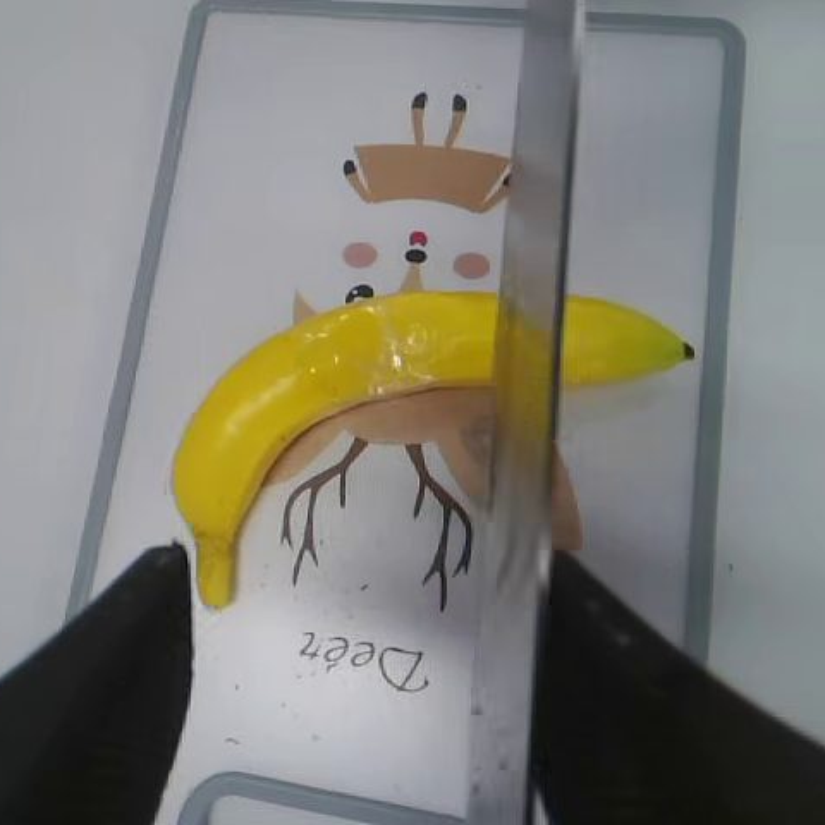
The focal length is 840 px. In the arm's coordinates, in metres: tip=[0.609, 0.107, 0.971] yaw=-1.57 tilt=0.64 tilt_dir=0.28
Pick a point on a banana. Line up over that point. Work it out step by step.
Banana: at (406, 342)
Spot straight below the gripper: (450, 611)
Error right in the picture ≈ -0.010 m
Error up in the picture ≈ 0.087 m
Picture right, in the arm's axes = (cos(yaw), sin(yaw)) = (cos(-1.57), sin(-1.57)) = (0.001, -1.000)
Picture up, in the arm's axes = (-sin(yaw), cos(yaw)) = (1.000, 0.001)
Move = error right * picture right + error up * picture up = -0.010 * (0.001, -1.000) + 0.087 * (1.000, 0.001) = (0.087, 0.010) m
New position = tip + move = (0.609, 0.107) + (0.087, 0.010) = (0.696, 0.117) m
Length of the move = sqrt(0.087^2 + 0.010^2) = 0.088 m
Lined up already (within 0.02 m)? 0.088 >= 0.02, so no
